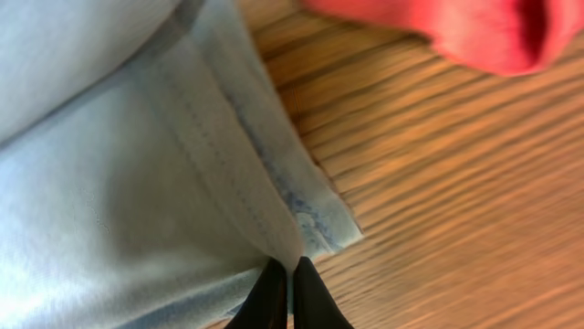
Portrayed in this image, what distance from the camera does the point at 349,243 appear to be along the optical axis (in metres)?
0.105

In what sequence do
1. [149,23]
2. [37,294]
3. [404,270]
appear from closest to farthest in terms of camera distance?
[149,23]
[37,294]
[404,270]

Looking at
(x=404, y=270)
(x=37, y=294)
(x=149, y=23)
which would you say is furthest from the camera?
(x=404, y=270)

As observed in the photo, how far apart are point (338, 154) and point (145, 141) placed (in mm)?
56

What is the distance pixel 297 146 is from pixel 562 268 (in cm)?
13.2

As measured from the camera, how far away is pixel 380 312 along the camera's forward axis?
0.120 m

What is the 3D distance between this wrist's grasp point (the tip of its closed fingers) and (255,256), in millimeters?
13

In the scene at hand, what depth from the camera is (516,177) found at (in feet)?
0.346

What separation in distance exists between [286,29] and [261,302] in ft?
0.216

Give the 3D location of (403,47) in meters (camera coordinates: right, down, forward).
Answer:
(0.032, -0.032, 0.083)

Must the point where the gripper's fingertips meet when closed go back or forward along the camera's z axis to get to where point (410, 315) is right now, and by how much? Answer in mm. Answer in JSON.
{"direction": "forward", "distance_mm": 29}

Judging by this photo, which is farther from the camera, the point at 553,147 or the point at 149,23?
the point at 553,147

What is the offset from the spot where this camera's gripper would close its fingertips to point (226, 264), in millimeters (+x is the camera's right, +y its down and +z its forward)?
(-21, -1, 4)

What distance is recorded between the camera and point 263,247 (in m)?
0.098

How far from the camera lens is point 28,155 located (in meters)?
0.079

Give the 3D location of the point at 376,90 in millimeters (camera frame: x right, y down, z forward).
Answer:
(25, -21, 86)

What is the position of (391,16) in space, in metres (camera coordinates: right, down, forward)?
(0.023, -0.034, 0.068)

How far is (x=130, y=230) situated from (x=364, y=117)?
7.9 cm

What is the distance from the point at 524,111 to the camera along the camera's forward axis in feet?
0.316

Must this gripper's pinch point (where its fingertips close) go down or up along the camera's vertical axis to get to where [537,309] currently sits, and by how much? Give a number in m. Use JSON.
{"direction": "down", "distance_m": 0.032}

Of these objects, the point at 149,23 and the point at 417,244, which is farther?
the point at 417,244

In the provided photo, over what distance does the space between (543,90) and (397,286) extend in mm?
85

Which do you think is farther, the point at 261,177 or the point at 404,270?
the point at 404,270

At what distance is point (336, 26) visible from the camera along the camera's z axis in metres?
0.078

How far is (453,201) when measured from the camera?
10.5 centimetres

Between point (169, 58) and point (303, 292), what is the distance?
2.62 inches

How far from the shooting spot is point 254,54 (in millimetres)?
77
